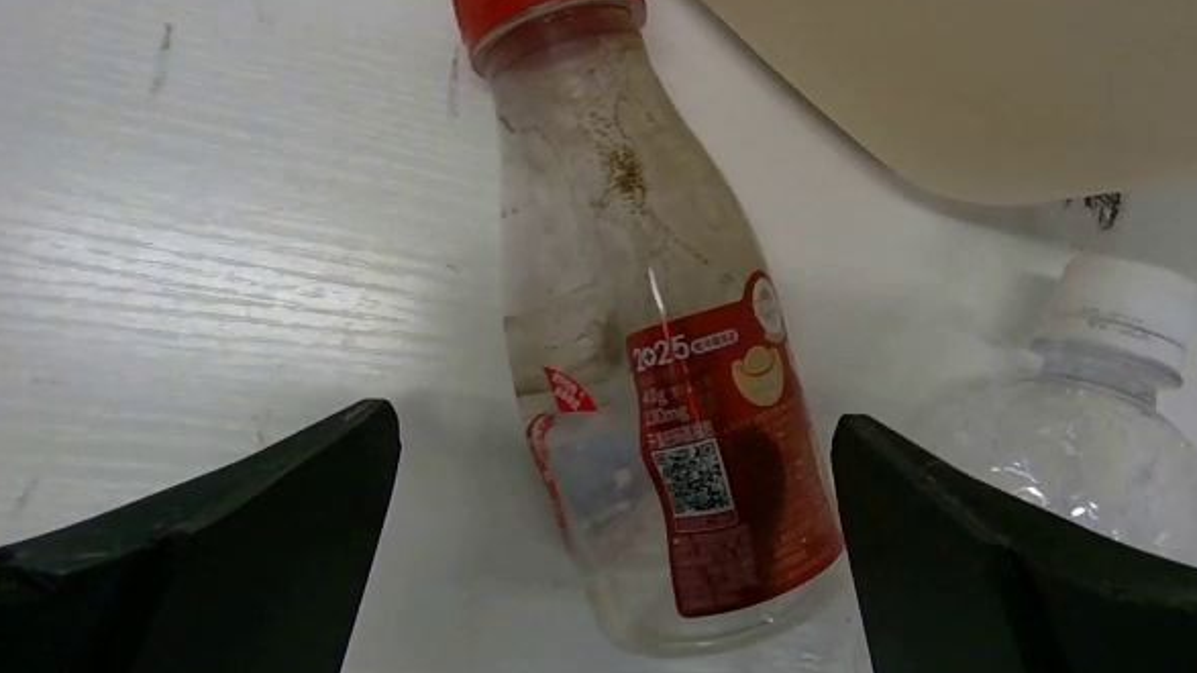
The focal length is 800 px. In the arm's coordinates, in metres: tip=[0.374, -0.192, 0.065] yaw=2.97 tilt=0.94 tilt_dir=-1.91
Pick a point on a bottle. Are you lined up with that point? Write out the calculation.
Bottle: at (653, 372)
Going straight down, the gripper lands at: (601, 426)
Offset right in the picture: about 0.007 m
Offset up in the picture: about 0.010 m
Picture right, in the arm's axes = (cos(yaw), sin(yaw)) = (cos(2.97), sin(2.97)) = (-0.985, 0.171)
Picture up, in the arm's axes = (-sin(yaw), cos(yaw)) = (-0.171, -0.985)
Move = offset right * picture right + offset up * picture up = 0.007 * (-0.985, 0.171) + 0.010 * (-0.171, -0.985) = (-0.009, -0.009) m
Target = tip + move = (0.374, -0.192) + (-0.009, -0.009) = (0.365, -0.201) m
Distance to move = sqrt((-0.009)^2 + (-0.009)^2) = 0.013 m
Lined up (within 0.02 m)? 0.013 < 0.02, so yes
